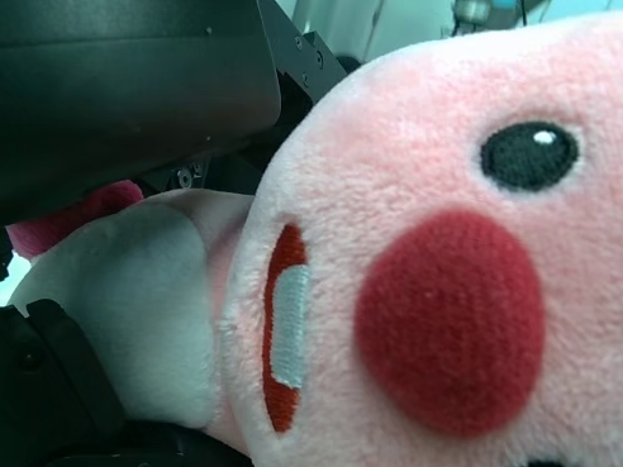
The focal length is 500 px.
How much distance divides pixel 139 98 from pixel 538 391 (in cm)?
6.4

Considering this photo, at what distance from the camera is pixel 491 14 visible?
1172mm

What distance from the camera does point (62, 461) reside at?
7.8 centimetres

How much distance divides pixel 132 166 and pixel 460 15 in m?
1.246

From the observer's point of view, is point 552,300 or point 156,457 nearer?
point 552,300

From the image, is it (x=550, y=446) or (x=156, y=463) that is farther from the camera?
(x=156, y=463)

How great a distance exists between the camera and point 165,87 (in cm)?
7.1

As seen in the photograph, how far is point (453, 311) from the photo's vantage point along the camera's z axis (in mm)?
65

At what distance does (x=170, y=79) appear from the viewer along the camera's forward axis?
0.071 metres

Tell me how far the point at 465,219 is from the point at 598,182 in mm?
16

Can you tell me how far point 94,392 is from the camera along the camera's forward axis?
0.081m

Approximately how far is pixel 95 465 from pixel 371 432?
48 millimetres

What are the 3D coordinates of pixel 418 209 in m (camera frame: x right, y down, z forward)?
(0.015, -0.003, 0.071)

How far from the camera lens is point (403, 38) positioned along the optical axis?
201.5cm

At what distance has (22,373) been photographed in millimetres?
73

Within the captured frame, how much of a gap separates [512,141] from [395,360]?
34mm

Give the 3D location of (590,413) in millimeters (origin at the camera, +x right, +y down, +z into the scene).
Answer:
(34, 22, 61)

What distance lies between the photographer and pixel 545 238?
66 mm

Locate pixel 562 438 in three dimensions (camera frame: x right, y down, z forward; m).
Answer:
(0.031, 0.025, 0.062)

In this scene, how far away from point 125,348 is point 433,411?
0.052 m

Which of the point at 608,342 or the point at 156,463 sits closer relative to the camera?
the point at 608,342
